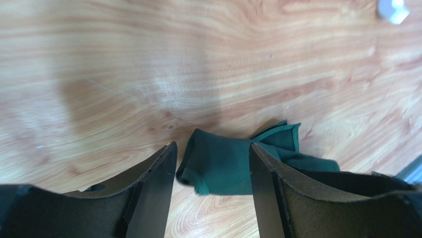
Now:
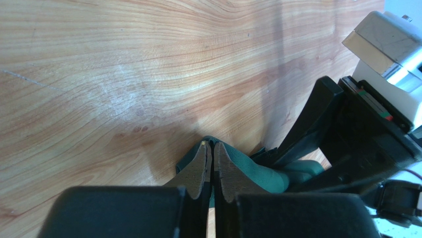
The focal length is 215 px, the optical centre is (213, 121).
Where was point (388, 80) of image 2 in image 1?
moved
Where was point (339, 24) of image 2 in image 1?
[380, 47]
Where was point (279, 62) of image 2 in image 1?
[302, 82]
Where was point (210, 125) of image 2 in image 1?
[227, 130]
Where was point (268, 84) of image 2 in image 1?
[289, 101]
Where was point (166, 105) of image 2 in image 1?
[189, 111]
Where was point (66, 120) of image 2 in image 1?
[116, 113]
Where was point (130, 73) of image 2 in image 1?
[164, 84]
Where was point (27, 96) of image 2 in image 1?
[95, 95]
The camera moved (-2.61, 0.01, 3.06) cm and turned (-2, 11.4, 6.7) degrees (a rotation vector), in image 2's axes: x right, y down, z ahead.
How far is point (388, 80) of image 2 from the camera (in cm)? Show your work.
Match in image 1: it moved, so can't triangulate
Depth by eye ≈ 12.2 cm
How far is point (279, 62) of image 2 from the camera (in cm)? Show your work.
Match in image 1: (302, 82)
Lens distortion: small
Without the rotation = (302, 82) rotated by (2, -11.4, -6.7) degrees = (250, 69)
Parallax in x = 250 - 279 = -29 px
Pixels from centre = 250 - 213 = 37 px
Depth = (focal length * move right - pixels from centre * move ahead) / parallax = (215 * (-2.61) - 37 * 3.06) / (-29) = (-561.15 - 113.22) / (-29) = -674.37 / (-29) = 23.3 cm
